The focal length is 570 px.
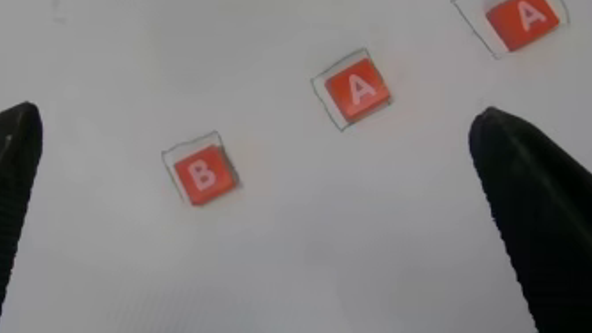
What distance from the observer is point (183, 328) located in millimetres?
362

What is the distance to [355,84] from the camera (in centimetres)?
36.9

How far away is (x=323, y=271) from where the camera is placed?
0.37 m

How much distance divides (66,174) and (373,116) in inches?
8.11

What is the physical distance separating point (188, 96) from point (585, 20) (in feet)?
0.86

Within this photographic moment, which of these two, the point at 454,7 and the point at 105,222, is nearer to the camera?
the point at 105,222

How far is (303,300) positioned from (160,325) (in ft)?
0.30

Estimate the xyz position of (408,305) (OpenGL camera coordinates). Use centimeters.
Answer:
(6.8, -8.6, -37.4)

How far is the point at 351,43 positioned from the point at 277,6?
5.5cm

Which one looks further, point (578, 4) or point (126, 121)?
point (578, 4)

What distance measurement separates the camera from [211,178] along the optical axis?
359 mm

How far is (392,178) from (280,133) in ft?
0.25

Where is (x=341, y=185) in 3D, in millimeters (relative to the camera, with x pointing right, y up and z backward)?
(27, -12, -378)

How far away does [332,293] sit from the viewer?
37.1cm

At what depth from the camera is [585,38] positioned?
397 mm

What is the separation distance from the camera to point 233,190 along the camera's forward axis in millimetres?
372

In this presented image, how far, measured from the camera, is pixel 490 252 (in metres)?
0.38

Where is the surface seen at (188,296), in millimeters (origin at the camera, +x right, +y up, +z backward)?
(-70, -84, -364)

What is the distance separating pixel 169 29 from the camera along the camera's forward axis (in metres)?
0.38

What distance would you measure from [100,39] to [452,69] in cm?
23.5
